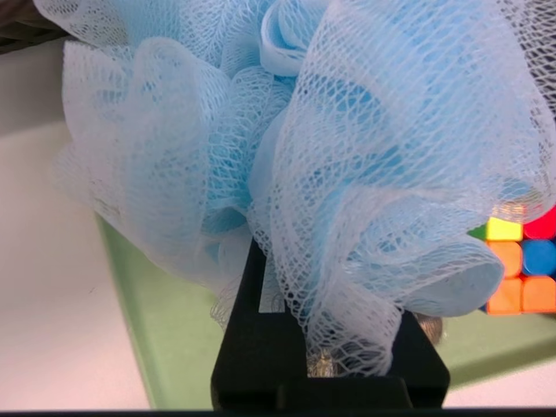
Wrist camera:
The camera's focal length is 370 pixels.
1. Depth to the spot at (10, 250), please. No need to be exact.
0.23 m
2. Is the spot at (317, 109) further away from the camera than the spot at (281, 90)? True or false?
False
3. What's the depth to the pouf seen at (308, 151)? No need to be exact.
0.11 m
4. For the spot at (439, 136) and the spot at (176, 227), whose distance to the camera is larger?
The spot at (176, 227)
